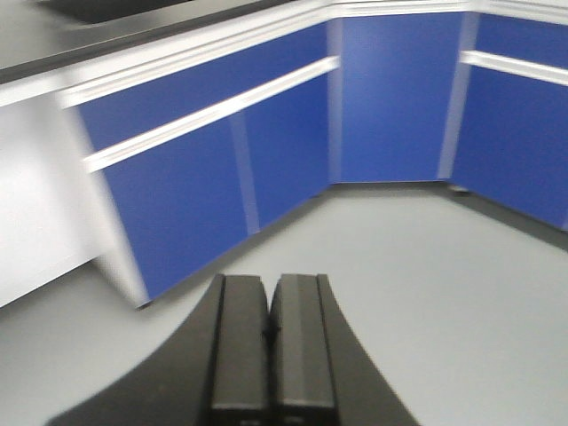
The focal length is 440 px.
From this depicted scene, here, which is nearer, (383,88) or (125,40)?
(125,40)

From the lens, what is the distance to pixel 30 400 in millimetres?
1119

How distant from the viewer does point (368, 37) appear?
1.204 m

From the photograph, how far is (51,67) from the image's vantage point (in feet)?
2.938

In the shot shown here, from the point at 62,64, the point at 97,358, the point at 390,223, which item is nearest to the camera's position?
the point at 62,64

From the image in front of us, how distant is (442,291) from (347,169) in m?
0.464

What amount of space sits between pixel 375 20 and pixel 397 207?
2.105 ft

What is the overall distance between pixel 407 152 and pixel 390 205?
0.793 feet

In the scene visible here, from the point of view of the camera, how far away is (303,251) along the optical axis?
4.530 ft

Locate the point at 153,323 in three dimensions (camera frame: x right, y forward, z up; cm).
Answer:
(-32.2, 117.3, -34.7)

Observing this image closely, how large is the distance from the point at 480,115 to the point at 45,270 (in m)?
1.374

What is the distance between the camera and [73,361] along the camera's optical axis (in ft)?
3.652

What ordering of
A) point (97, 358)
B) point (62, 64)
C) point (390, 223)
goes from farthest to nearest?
point (390, 223) > point (97, 358) > point (62, 64)

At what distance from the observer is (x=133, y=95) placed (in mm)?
864

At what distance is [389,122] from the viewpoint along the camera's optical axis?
1332 mm

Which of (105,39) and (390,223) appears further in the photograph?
(390,223)

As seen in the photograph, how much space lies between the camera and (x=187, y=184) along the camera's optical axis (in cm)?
104.5

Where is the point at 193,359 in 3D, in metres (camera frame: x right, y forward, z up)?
(-0.015, 0.081, -0.031)

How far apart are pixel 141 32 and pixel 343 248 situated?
84.2 cm

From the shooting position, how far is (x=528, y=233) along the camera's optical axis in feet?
4.501

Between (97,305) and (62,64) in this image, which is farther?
(97,305)

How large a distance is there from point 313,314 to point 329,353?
14mm

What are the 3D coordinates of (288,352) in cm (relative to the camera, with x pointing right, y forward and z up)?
(0.3, 8.6, -3.1)
